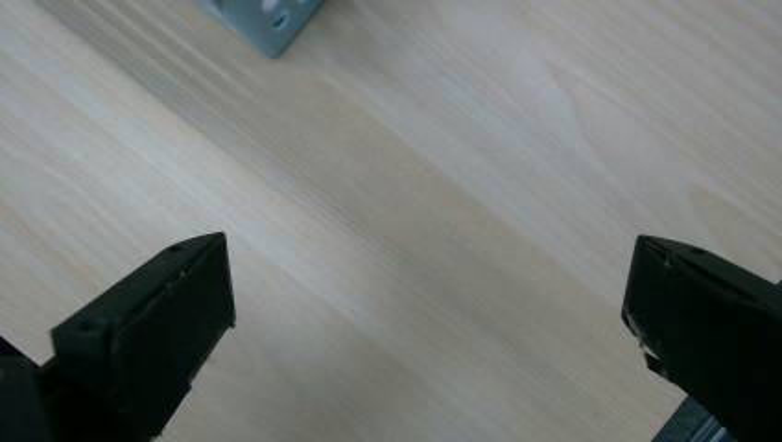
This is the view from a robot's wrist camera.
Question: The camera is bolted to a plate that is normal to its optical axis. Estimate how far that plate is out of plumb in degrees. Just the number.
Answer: 89

